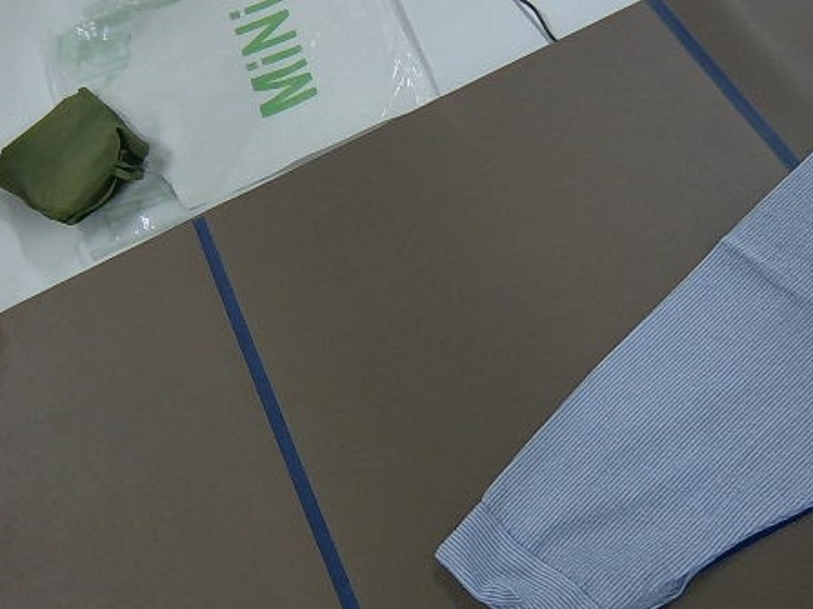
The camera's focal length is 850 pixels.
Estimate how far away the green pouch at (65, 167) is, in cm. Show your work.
Real span ≈ 11.5 cm
Opposite edges: (24, 201), (123, 121)
Apparent span = √((123 - 24)² + (201 - 121)²) = 127 px
Depth = focal length · real span / apparent span = 850 · 11.5 / 127 = 77.0 cm
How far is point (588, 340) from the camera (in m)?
0.564
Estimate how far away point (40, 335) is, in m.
0.629
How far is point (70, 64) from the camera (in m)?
0.890
